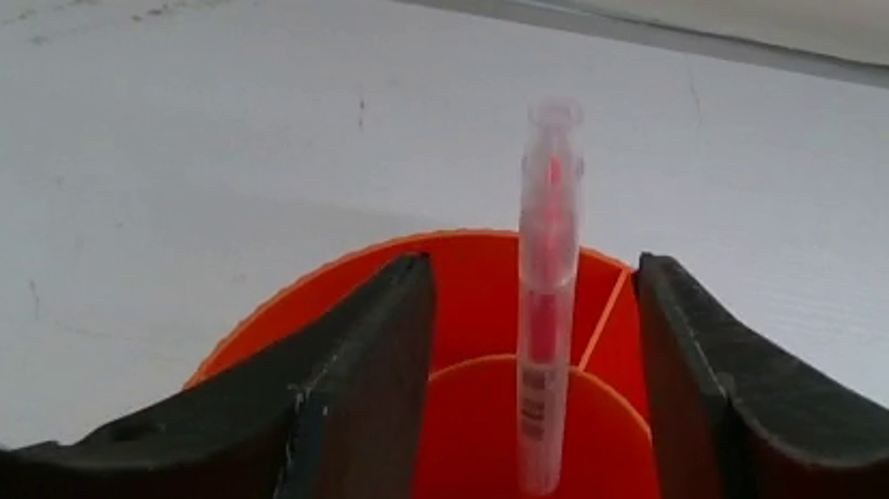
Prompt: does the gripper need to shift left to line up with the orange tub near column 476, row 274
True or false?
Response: True

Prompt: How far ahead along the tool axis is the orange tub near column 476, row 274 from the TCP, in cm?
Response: Something like 3.4 centimetres.

